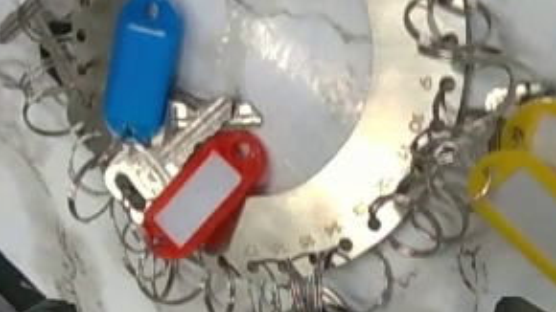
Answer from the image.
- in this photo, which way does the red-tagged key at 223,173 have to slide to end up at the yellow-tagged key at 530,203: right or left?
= right
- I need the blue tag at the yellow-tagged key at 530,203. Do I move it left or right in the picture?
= right
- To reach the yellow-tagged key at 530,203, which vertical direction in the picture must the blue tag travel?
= down
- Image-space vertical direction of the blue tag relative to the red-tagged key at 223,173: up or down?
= up
